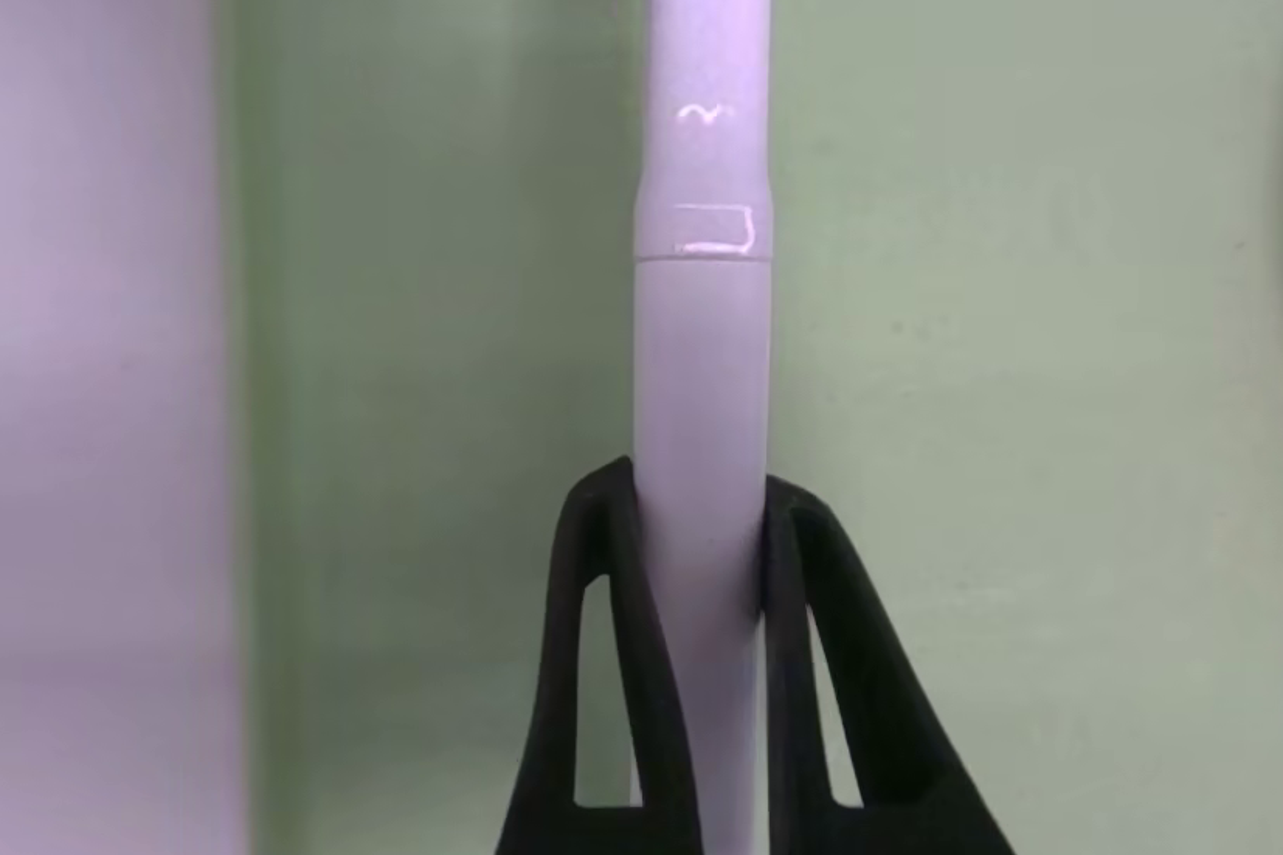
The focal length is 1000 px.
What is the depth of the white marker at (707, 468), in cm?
14.6
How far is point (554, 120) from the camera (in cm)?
14.5
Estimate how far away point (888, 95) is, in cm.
14.5
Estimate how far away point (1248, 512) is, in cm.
15.4
